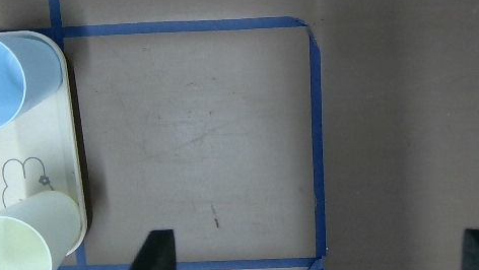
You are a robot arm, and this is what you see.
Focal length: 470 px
**How far to the side of the end effector does the pale blue cup at <10, 73> lie? I need it in cm. Tell me briefly.**
Estimate: 27.6 centimeters left.

**The pale blue cup at <10, 73> - up or down from the gripper axis in the wrist image? Tell me briefly.**
Up, as the camera sees it.

**Give the along-axis distance from the fingertip plane to the pale blue cup at <10, 73>. I need it in cm. Tell me briefly.**
28.7 centimeters or so.

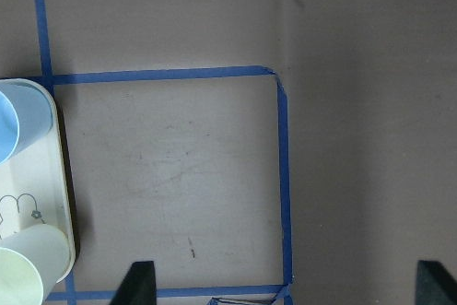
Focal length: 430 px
**How far to the side of the end effector does the pale blue cup at <5, 116> lie? I need it in cm. Tell me briefly.**
Estimate: 27.5 centimeters left.

**The pale blue cup at <5, 116> - up or down from the gripper axis in the wrist image? Tell me briefly.**
Up, as the camera sees it.

**Give the along-axis distance from the fingertip plane to the pale blue cup at <5, 116>. I need it in cm. Tell me briefly.**
28.6 centimeters or so.

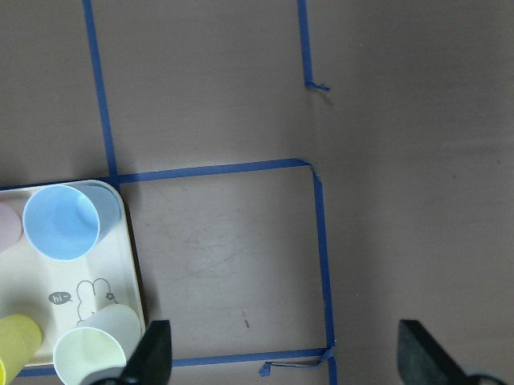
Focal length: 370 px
**How far to the side of the end effector does the yellow cup at <20, 333> lie? I need it in cm. Tell me briefly.**
Estimate: 29.3 centimeters left.

**The yellow cup at <20, 333> - up or down from the gripper axis in the wrist image? Tell me briefly.**
Down, as the camera sees it.

**Give the along-axis distance from the fingertip plane to the yellow cup at <20, 333>. I need it in cm. Tell me briefly.**
25.7 centimeters or so.

